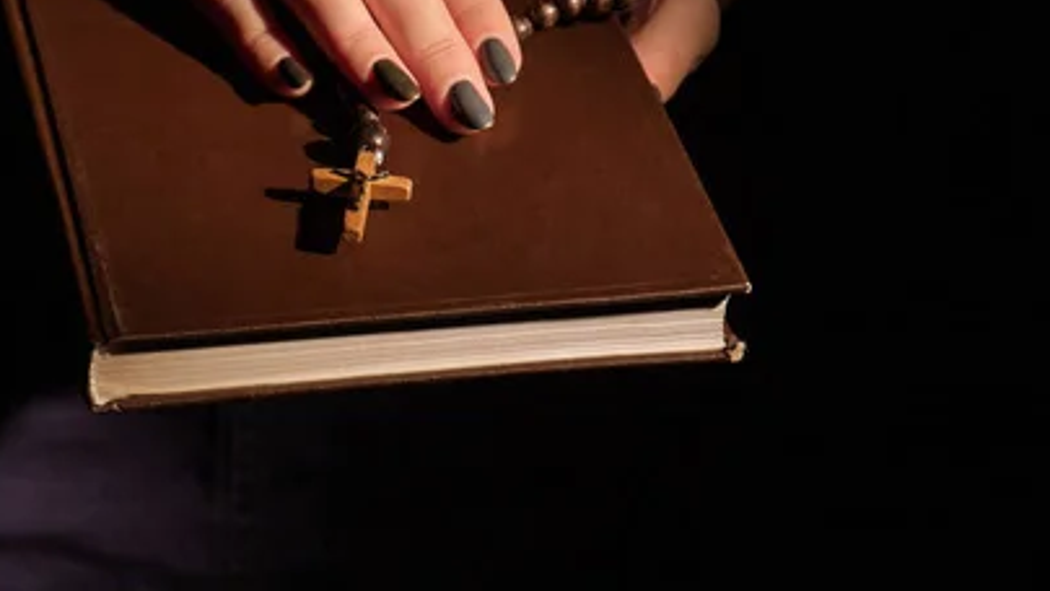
What is the distance between the camera and the closed book at (276, 250) (cm)?
It's about 72.7 centimetres away.
What depth would a depth sensor at the camera report for the crucifix at (361, 177) (cm)?
73.1 centimetres from the camera.
What is the depth value of the point at (981, 53) (cm)?
Roughly 107.2 centimetres from the viewpoint.
What's the range from the camera to the point at (9, 441) (cm)?
96.1 centimetres or so.
How far away does the point at (260, 68) sit from the point where this was shot (cm)?
About 77.6 centimetres from the camera.
Please report the distance between the lens and the point at (1040, 211). Give it in cm.
I'd say 102.7 centimetres.
Any idea how far the closed book at (276, 250) is from the crucifix at (361, 177) (cm)?
I'd say 3.0 centimetres.
